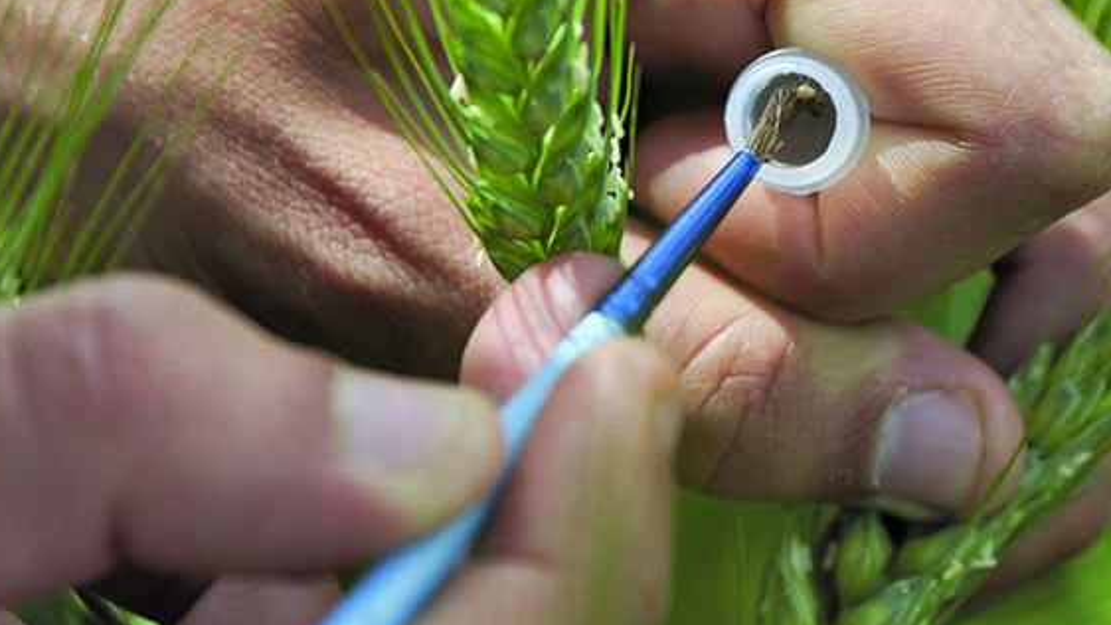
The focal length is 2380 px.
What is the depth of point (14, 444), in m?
0.18
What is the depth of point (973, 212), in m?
0.23
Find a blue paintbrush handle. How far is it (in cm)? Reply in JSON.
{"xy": [402, 584], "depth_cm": 18.7}
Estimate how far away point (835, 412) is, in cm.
24.6
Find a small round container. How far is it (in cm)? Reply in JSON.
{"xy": [809, 129], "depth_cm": 23.4}
